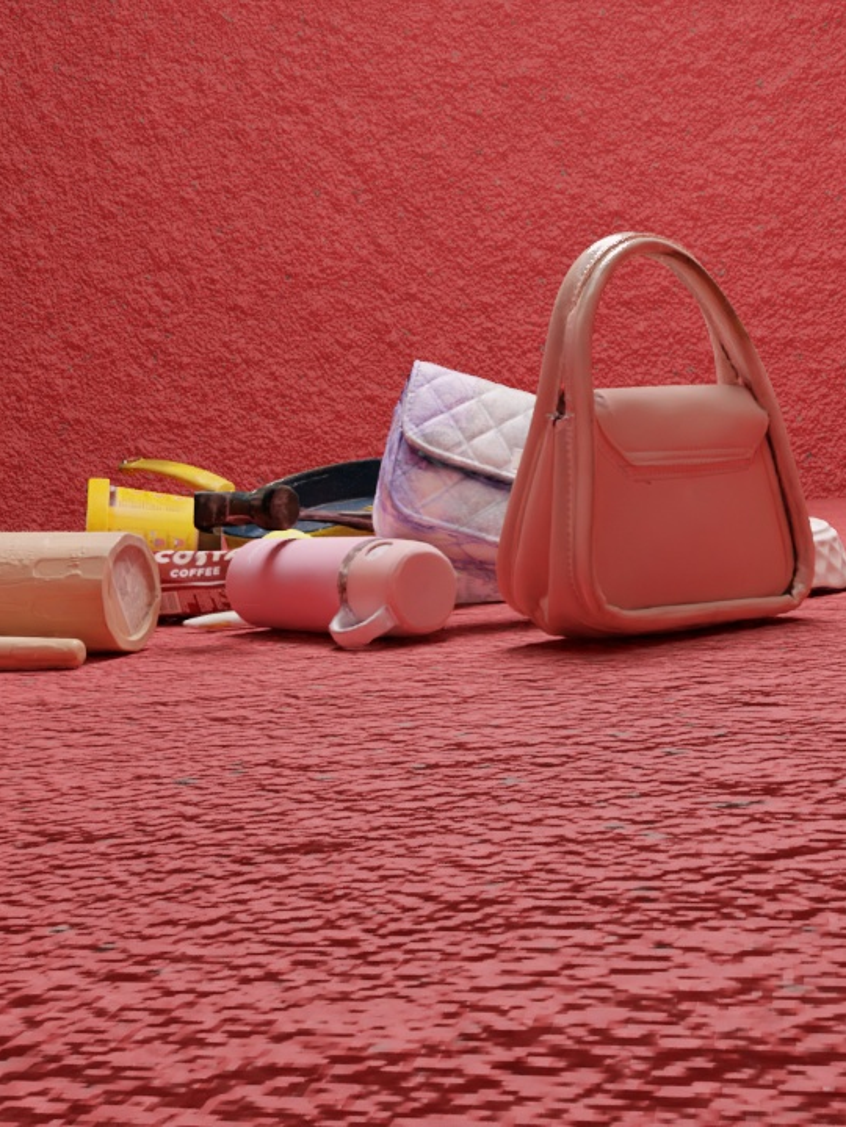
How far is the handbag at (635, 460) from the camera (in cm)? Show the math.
Edges: (652, 233), (652, 634)
Actual span across the view ~ 23.5 cm
Apparent span = 634 - 233 = 401 px
Focal length ~ 1440 px
Distance = focal length * actual span / apparent span = 1440 * 23.5 / 401 = 84.4 cm
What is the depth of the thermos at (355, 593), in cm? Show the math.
Edges: (226, 594), (456, 589)
Actual span across the view ~ 15.2 cm
Apparent span = sqrt((456 - 226)**2 + (594 - 589)**2) = 230 px
Distance = focal length * actual span / apparent span = 1440 * 15.2 / 230 = 95.2 cm
